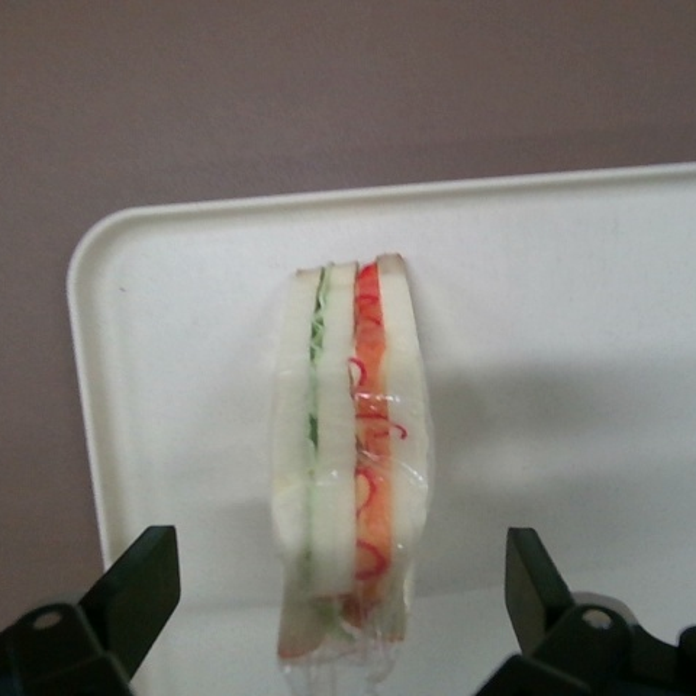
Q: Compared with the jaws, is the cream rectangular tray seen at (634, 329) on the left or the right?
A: right
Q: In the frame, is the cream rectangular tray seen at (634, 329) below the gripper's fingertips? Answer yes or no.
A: no
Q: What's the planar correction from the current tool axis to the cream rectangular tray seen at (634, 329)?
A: right 12.2 centimeters, up 4.9 centimeters
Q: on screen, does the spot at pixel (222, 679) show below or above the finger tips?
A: below
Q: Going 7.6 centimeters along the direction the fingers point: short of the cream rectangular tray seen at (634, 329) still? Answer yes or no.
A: yes
